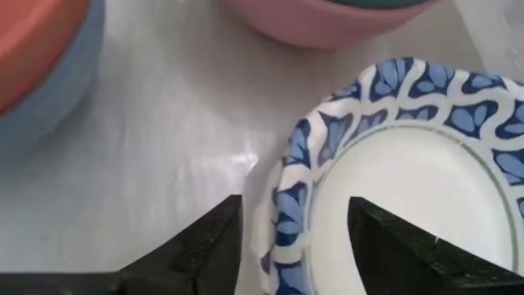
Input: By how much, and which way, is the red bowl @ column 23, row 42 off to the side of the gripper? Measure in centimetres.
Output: 7.2 centimetres left
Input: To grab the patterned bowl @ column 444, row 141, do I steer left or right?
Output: right
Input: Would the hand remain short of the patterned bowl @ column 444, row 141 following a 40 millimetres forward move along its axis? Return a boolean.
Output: true
